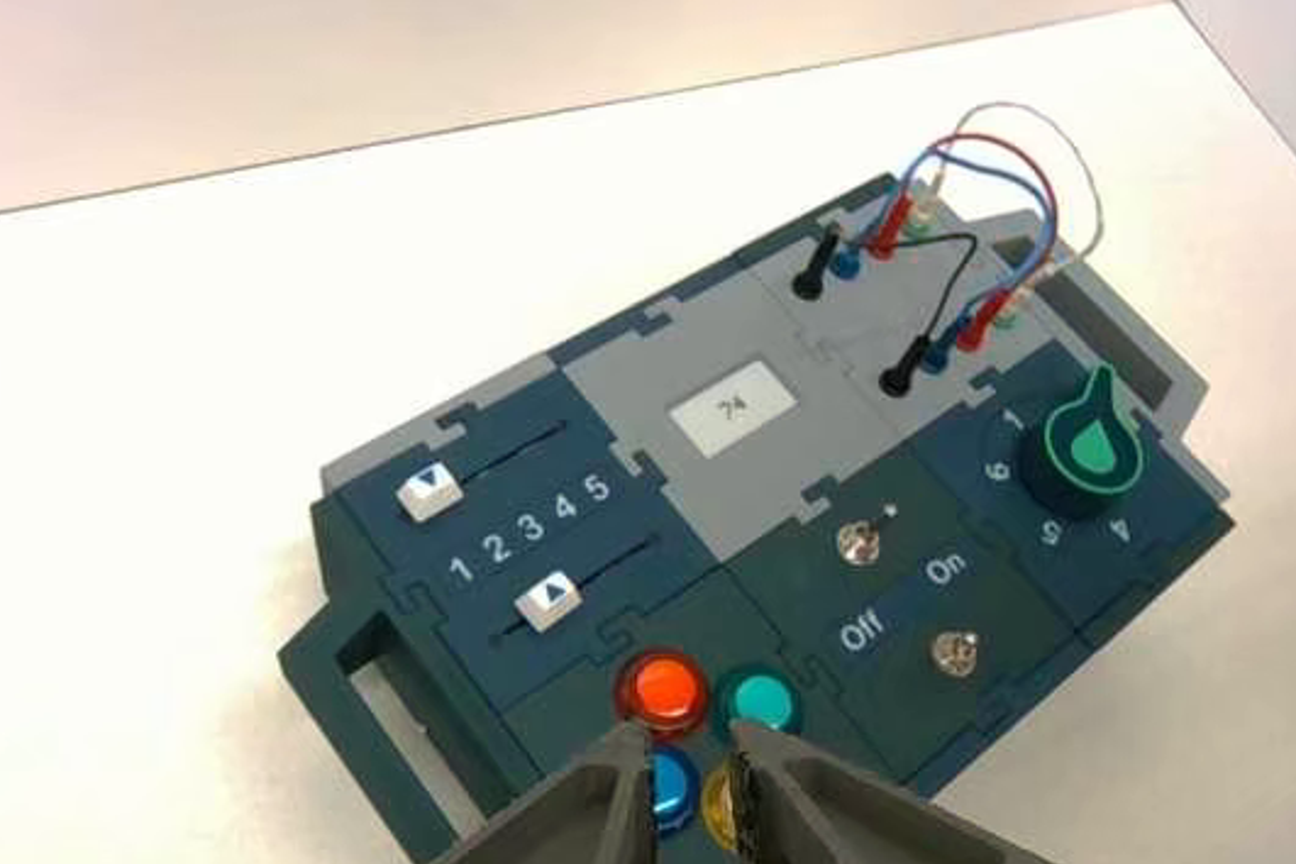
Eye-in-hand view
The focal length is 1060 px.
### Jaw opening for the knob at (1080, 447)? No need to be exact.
about 2 inches

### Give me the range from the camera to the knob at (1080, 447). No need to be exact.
about 16 inches

